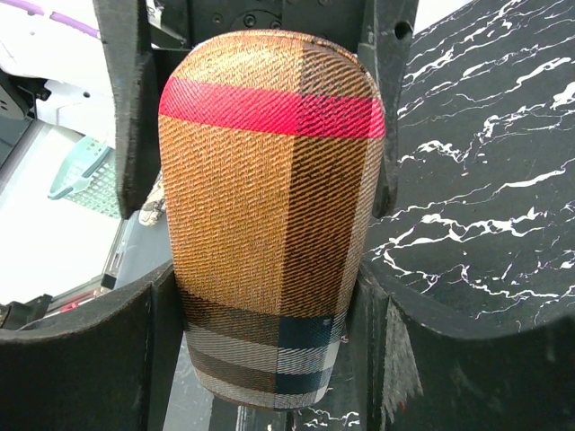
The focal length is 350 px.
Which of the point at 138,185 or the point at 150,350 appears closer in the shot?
the point at 150,350

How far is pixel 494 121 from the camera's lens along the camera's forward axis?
1.334ft

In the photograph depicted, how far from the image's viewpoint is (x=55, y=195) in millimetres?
854

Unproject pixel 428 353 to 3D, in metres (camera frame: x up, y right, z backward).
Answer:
(-0.026, 0.027, -0.067)

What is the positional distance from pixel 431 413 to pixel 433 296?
304 millimetres

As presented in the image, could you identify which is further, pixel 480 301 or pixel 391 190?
pixel 480 301

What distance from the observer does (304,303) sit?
0.108 metres

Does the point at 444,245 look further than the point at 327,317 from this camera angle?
Yes

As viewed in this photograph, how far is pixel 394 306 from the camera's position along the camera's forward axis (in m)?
0.087

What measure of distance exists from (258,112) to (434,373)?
65mm

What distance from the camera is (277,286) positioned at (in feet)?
0.345

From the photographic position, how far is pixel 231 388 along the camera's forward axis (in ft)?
0.447

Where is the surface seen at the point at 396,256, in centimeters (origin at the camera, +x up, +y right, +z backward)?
(-4.2, 12.2, -39.8)

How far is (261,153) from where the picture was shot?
8.5cm

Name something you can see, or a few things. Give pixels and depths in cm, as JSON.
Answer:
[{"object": "case", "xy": [269, 197], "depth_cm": 9.1}]

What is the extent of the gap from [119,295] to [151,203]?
777 millimetres

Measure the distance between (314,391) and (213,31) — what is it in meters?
0.175

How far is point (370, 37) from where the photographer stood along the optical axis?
152 millimetres
